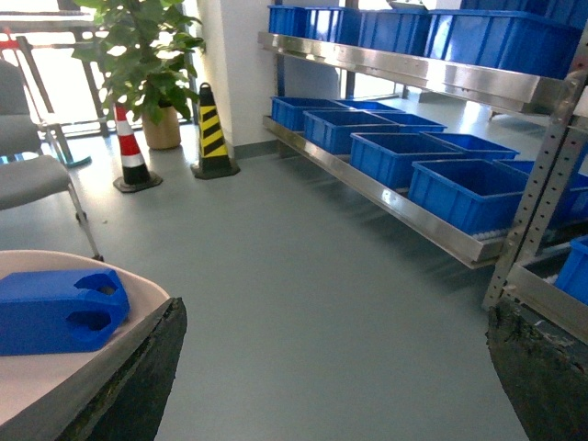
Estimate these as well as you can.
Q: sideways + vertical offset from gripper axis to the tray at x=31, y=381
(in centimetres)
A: Correction is 18.1 cm left and 13.2 cm down.
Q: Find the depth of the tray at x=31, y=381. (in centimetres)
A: I'd estimate 23.5 cm.
